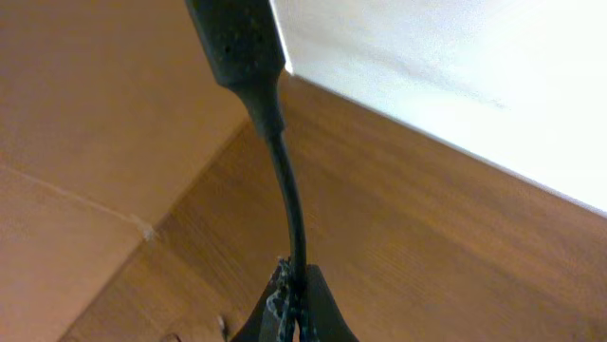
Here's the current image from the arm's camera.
Please tell me the depth of the surface at x=314, y=223 as seen from the camera. Use centimetres. Roughly is fine. Digits only.

52

Please tell me the depth of the surface at x=59, y=25 as seen from the camera. Use centimetres. Roughly is fine. Digits only.

32

Please tell me the depth of the surface at x=476, y=290 as seen from the camera. Use centimetres. Roughly is fine. Digits only.

44

Please tell me the depth of the surface at x=400, y=310 as seen from the camera. Use centimetres. Roughly is fine. Digits only.

44

Please tell me the depth of the surface at x=131, y=325 as seen from the camera. Use centimetres. Roughly is fine. Digits only.

49

Please tell me the depth of the surface at x=592, y=134 as seen from the camera. Use centimetres. Roughly is fine. Digits only.

37

